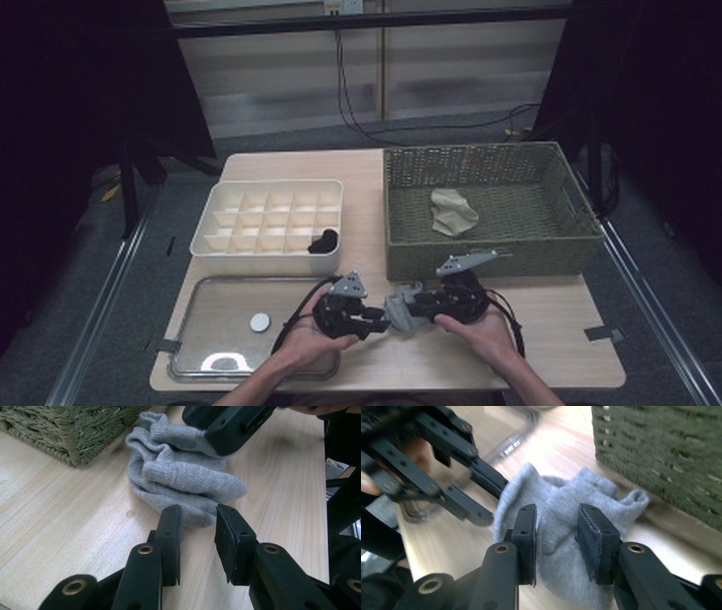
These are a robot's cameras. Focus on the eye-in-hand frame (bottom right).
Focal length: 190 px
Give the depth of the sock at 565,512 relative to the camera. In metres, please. about 0.102 metres
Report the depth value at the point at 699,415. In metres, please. about 0.080 metres
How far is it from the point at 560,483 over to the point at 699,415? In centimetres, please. about 7.8 centimetres
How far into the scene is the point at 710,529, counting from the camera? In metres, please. about 0.116 metres
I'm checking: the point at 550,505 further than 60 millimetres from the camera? yes
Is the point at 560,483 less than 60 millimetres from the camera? no
